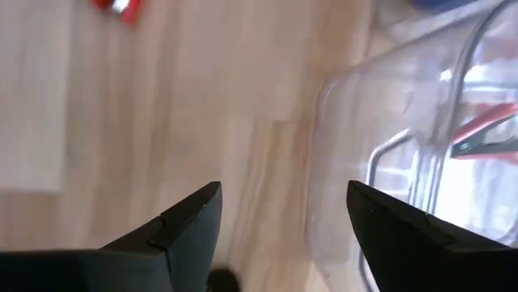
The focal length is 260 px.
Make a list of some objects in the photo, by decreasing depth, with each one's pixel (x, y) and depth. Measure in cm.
- red object: [491, 114]; 22.9 cm
- red handled pliers: [469, 140]; 22.7 cm
- clear plastic bin: [430, 122]; 21.2 cm

